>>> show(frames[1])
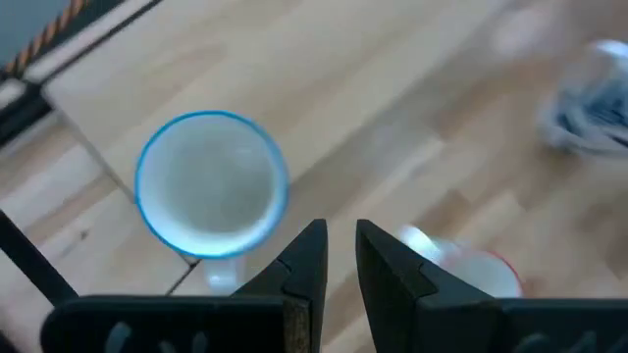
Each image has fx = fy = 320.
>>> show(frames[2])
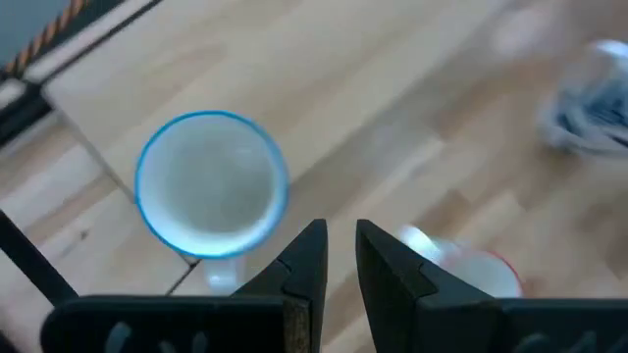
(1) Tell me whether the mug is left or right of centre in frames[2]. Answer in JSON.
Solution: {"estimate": "left"}
